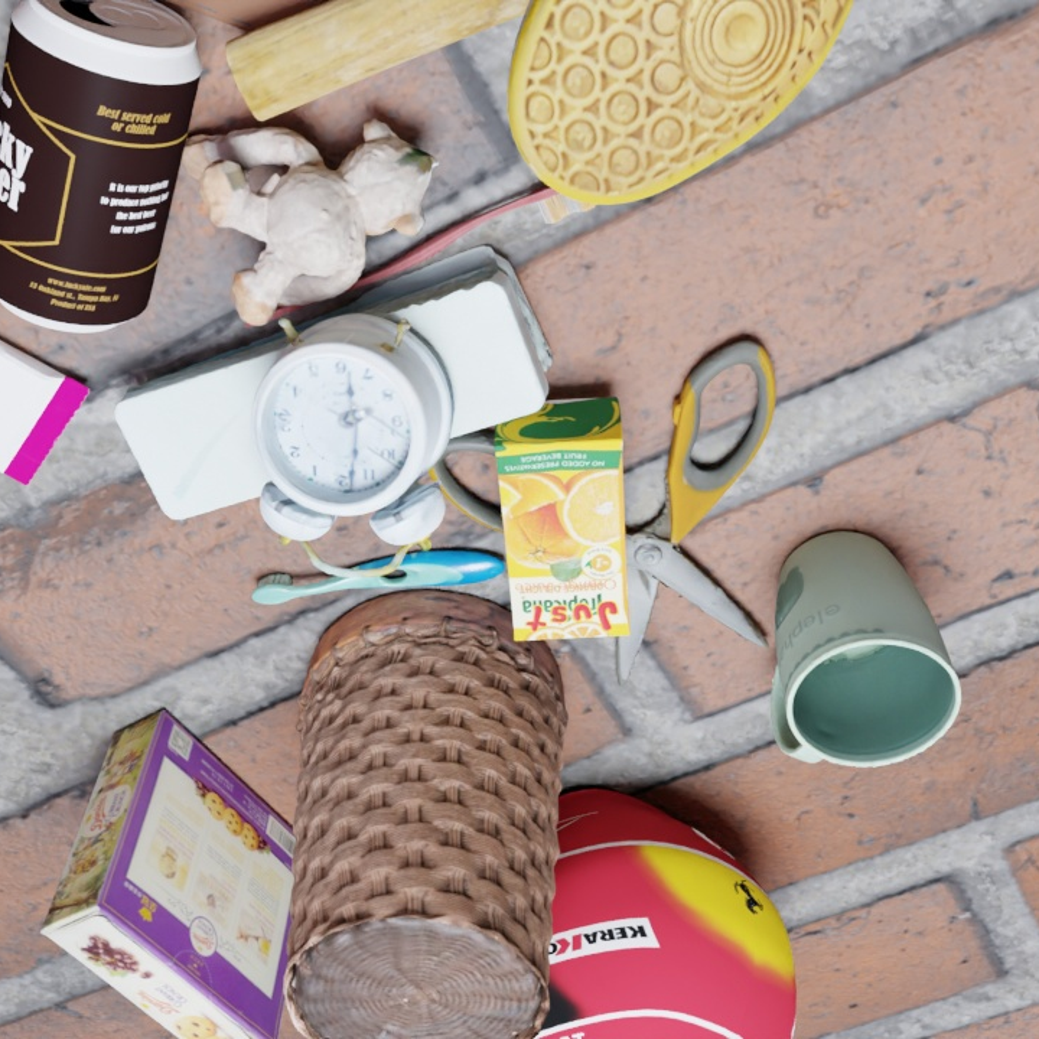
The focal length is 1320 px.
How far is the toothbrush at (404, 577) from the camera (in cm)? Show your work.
Opposite edges: (257, 586), (504, 561)
Real size across the view ≈ 13.2 cm
Apparent size = √((504 − 257)² + (586 − 561)²) = 248 px
Depth = focal length × real size ÷ apparent size = 1320 × 13.2 ÷ 248 = 70.3 cm
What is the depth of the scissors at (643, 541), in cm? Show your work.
Opposite edges: (442, 492), (770, 356)
Real size across the view ≈ 18.3 cm
Apparent size = √((770 − 442)² + (492 − 356)²) = 355 px
Depth = focal length × real size ÷ apparent size = 1320 × 18.3 ÷ 355 = 68.0 cm
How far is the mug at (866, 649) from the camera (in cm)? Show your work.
Opposite edges: (862, 532), (862, 767)
Real size across the view ≈ 12.1 cm
Apparent size = 767 − 532 = 235 px
Depth = focal length × real size ÷ apparent size = 1320 × 12.1 ÷ 235 = 68.0 cm
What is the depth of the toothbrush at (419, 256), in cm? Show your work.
Opposite edges: (273, 312), (575, 205)
Real size across the view ≈ 14.5 cm
Apparent size = √((575 − 273)² + (312 − 205)²) = 320 px
Depth = focal length × real size ÷ apparent size = 1320 × 14.5 ÷ 320 = 59.8 cm
